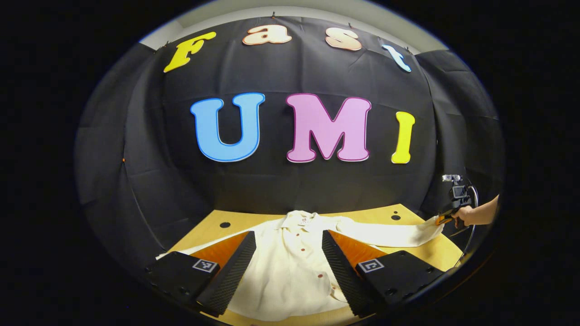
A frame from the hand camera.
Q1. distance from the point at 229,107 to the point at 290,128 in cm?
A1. 27.4 cm

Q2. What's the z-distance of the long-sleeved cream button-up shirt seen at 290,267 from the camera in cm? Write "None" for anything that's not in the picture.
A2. 34.4 cm

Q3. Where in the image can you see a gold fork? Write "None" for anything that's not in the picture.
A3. None

